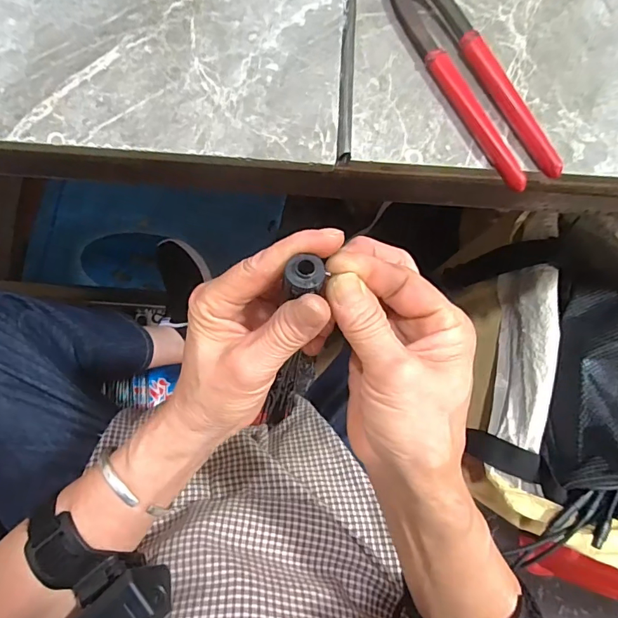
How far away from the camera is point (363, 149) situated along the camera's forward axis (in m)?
0.313

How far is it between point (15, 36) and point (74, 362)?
362 millimetres

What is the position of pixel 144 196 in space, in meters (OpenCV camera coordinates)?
(-0.388, -0.257, 1.010)

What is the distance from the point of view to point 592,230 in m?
0.575

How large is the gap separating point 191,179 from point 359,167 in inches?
31.31

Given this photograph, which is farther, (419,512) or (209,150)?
(209,150)

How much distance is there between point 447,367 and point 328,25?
0.857 ft

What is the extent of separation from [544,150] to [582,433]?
0.316 meters

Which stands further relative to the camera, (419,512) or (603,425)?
(603,425)

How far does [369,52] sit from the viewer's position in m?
0.330

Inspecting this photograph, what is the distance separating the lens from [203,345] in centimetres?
23.3

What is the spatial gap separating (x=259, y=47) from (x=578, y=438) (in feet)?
1.579

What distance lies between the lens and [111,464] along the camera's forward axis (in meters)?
0.250

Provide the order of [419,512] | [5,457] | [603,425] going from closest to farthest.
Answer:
[419,512] → [5,457] → [603,425]

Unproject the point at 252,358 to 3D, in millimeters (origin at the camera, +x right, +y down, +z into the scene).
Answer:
(-30, 26, 219)

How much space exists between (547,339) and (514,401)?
77 mm

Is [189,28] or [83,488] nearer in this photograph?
[83,488]

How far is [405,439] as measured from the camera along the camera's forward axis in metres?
0.209

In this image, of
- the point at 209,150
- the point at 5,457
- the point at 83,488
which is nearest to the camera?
the point at 83,488

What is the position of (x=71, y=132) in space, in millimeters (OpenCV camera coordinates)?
(-162, -118, 293)

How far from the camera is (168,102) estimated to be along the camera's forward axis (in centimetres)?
30.6

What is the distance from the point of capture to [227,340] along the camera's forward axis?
0.237 m

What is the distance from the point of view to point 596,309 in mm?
528
